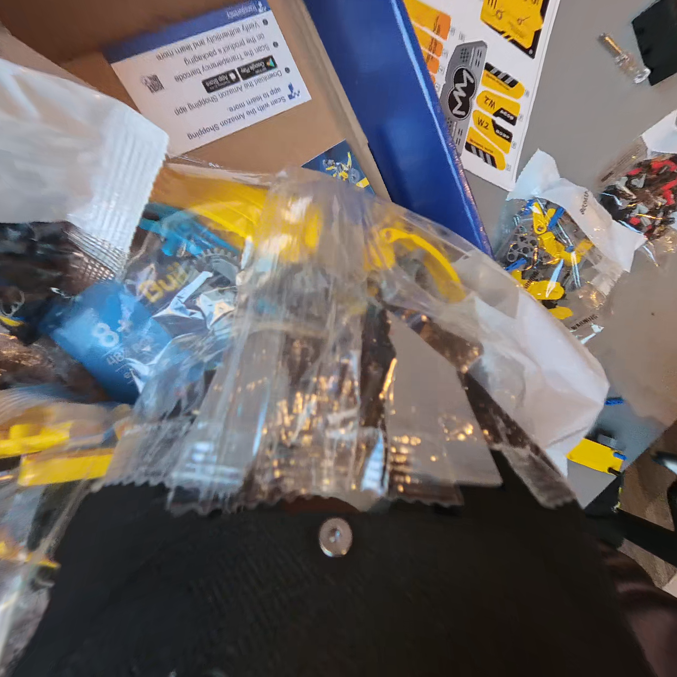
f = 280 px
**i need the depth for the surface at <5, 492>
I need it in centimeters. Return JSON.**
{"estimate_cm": 8.9}

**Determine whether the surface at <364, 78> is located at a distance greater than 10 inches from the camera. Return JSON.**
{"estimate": false}

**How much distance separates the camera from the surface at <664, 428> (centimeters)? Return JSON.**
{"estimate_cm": 32.8}

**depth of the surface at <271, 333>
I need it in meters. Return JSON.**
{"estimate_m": 0.076}

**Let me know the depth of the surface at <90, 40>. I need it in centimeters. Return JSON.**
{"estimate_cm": 12.8}

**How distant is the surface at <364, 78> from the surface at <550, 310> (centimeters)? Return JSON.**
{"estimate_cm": 21.6}

